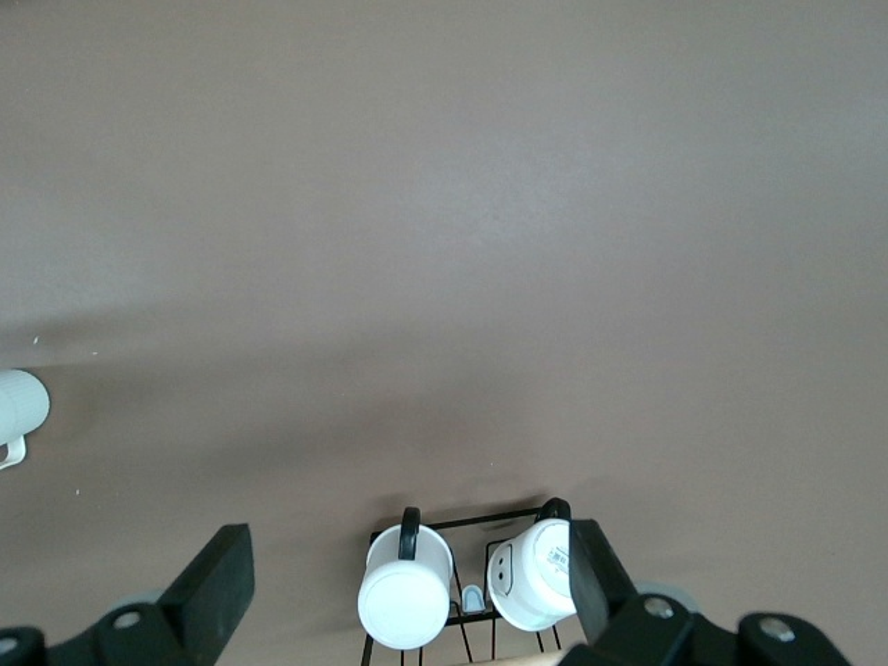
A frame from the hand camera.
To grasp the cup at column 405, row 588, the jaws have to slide left.
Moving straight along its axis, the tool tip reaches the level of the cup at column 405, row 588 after 12.3 in.
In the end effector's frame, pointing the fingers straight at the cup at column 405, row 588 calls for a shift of 1.0 in left and 8.4 in down.
